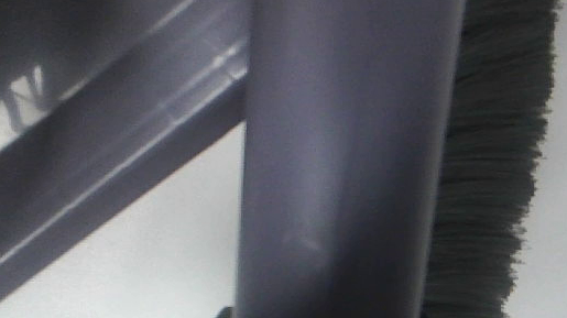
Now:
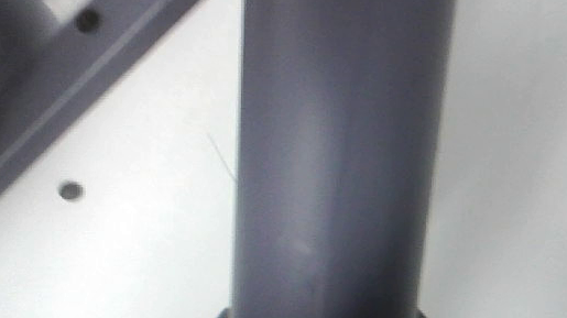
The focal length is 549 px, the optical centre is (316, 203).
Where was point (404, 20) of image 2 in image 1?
moved
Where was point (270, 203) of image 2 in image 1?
moved
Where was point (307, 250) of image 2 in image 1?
moved
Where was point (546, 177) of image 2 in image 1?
out of view
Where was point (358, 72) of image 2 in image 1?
moved
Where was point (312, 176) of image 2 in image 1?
moved
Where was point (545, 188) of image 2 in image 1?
out of view
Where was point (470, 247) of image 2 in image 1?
out of view
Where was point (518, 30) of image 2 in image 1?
out of view
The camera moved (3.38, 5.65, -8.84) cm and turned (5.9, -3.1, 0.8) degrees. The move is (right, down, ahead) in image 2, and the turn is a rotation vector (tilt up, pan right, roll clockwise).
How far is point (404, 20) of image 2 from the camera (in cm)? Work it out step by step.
In image 1: it moved, so can't triangulate
Depth ≈ 7.8 cm
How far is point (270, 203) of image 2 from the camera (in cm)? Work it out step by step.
In image 1: it moved, so can't triangulate
Depth ≈ 8.3 cm
